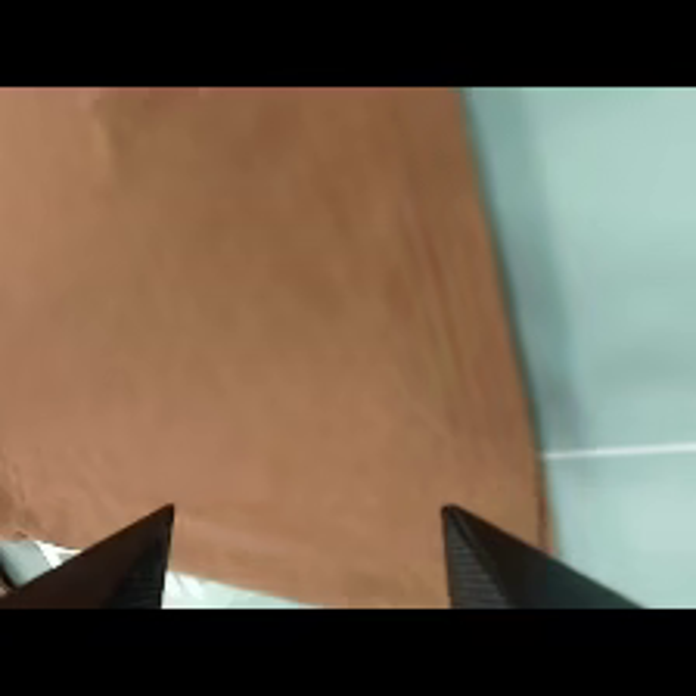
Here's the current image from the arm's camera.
Which is the far one, the spot at (243, 219) or the spot at (274, 570)? -> The spot at (274, 570)
Which is the far one, the spot at (100, 166) or the spot at (228, 588)? -> The spot at (228, 588)
Which is the far one, the spot at (156, 141) or the spot at (45, 150)? -> The spot at (45, 150)
Please tell me the depth of the spot at (215, 573) as seen from the camera. Use cm. A rough figure will do. -> 32 cm
Can you estimate how far the spot at (215, 573) is from the spot at (156, 141) (cm)? A rough figure will do. -> 19 cm
Measure the straight-line distance from the spot at (45, 150) to the spot at (243, 219). Use cm. A rough figure will do. -> 10 cm
Can you measure the spot at (274, 570) to the spot at (228, 588) (cm)? A rough figure will do. -> 4 cm
